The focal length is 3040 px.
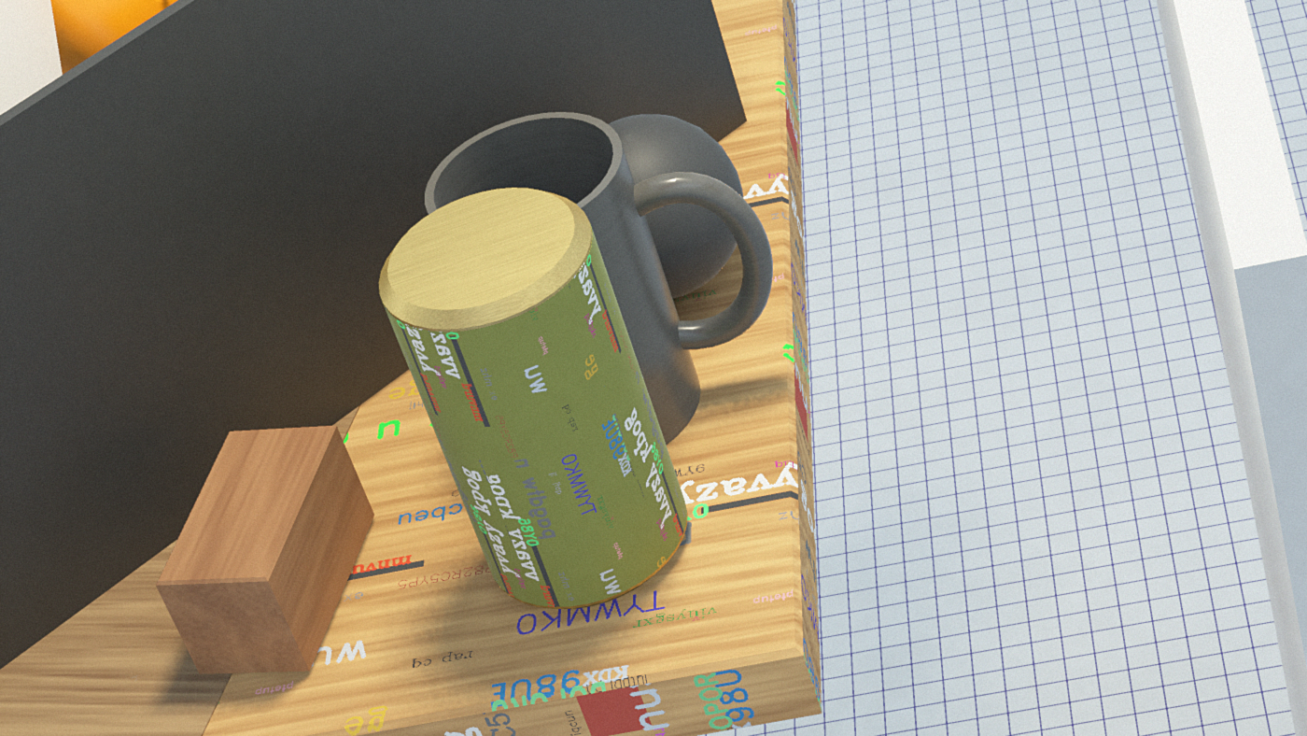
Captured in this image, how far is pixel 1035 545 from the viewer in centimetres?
186.6

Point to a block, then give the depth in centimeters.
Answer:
[267,551], 94.7 centimeters

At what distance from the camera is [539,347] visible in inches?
34.94

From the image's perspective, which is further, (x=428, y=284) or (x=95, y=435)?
(x=95, y=435)

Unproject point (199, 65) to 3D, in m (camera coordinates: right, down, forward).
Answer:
(-0.145, -0.097, 0.973)

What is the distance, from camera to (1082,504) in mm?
1884

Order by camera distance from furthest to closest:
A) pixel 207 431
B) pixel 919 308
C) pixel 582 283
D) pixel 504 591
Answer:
pixel 919 308 > pixel 207 431 > pixel 504 591 > pixel 582 283

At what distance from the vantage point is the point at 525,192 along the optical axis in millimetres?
919

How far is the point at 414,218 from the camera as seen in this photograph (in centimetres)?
105.2

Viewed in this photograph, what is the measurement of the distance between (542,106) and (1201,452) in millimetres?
915

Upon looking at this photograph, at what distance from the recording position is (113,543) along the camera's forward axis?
40.01 inches

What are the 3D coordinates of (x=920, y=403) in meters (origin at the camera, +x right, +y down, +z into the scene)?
(0.175, 0.024, 2.000)

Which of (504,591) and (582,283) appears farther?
(504,591)

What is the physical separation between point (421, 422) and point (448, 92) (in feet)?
0.374

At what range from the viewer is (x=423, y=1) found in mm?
1023

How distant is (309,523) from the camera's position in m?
0.967

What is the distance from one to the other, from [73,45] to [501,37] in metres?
0.149

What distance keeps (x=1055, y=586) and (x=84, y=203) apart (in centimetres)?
98.6
